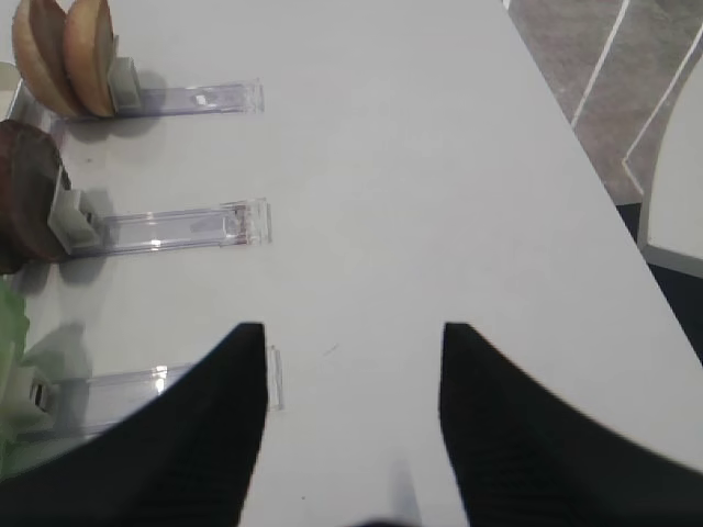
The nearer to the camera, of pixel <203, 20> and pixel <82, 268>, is pixel <82, 268>.
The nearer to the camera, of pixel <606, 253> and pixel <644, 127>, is pixel <606, 253>.
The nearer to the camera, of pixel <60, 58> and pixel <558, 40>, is pixel <60, 58>.
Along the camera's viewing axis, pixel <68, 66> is 16 inches out.
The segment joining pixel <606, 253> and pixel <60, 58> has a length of 17 inches.
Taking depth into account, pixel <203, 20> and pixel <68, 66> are 8 inches apart.
